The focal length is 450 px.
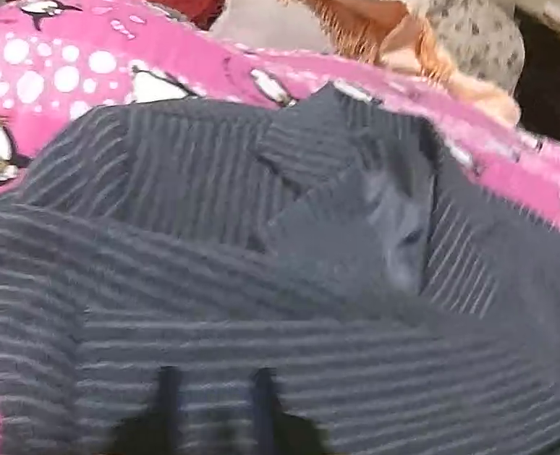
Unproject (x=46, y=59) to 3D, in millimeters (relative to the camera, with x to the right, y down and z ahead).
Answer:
(-140, -109, 237)

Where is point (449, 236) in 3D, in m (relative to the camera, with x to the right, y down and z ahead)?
(0.112, 0.004, 0.278)

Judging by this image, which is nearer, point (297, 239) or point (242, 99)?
point (297, 239)

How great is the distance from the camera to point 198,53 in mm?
309

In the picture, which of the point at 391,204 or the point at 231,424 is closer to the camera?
the point at 231,424

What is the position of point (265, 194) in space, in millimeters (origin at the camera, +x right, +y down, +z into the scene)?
(-7, -18, 242)

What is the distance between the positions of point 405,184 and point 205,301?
16.4 cm

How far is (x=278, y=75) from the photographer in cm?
36.3

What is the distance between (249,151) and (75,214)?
0.348ft

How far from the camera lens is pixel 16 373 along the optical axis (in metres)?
0.138

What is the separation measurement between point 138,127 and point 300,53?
345mm

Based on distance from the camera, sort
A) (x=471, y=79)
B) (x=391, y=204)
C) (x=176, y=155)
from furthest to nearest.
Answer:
(x=471, y=79) → (x=391, y=204) → (x=176, y=155)

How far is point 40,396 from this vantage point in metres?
0.136

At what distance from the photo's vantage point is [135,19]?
28.9cm

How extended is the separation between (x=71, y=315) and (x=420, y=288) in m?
0.195

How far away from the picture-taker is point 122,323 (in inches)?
6.46

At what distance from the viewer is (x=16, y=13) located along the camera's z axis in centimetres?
25.5

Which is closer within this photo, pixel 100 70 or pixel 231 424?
pixel 231 424

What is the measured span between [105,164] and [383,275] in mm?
159

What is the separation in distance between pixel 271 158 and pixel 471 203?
15.1 centimetres

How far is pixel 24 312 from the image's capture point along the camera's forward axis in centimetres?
15.1

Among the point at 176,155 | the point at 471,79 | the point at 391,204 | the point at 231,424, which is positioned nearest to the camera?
the point at 231,424

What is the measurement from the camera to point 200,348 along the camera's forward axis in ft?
0.547
